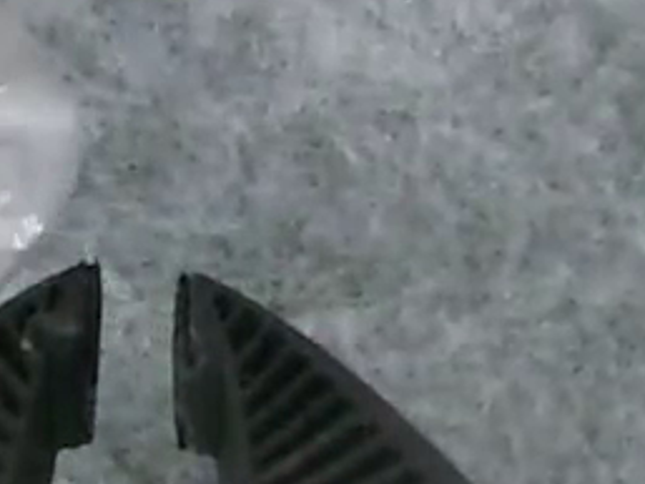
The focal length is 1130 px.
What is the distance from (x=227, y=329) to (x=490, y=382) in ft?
0.220

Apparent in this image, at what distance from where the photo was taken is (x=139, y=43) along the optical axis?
0.170 m

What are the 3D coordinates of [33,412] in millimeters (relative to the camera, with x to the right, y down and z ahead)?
(-28, 16, 109)

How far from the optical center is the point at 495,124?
18.1 centimetres

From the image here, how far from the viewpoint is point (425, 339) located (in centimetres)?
17.9

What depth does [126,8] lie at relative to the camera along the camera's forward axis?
17.0 cm

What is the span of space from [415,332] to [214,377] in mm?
65

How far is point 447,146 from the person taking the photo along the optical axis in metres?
0.179

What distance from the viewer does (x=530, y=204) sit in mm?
182

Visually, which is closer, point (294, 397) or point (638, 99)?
point (294, 397)

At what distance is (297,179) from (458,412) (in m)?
0.043

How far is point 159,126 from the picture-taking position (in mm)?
171

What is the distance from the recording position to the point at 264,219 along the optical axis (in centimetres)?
17.4

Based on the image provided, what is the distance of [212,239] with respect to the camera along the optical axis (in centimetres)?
17.2

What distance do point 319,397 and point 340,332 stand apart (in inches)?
2.44

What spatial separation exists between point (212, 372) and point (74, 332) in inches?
0.62

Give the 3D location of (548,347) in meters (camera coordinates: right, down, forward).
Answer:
(0.035, 0.016, 0.183)

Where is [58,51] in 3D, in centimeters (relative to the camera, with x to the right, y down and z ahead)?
(-4.0, -2.9, 16.8)

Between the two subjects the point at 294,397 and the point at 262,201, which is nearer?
the point at 294,397
